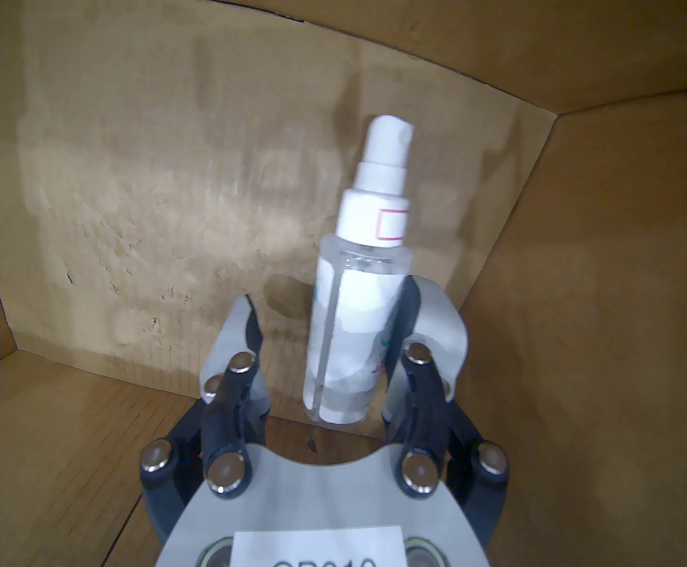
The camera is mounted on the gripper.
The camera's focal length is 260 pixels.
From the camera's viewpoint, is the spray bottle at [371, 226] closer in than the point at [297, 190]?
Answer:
Yes
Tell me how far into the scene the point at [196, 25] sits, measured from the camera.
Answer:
94 mm
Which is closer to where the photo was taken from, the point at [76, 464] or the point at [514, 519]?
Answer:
The point at [514, 519]
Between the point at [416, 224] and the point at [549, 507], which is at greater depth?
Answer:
The point at [416, 224]
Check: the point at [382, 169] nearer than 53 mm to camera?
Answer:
No
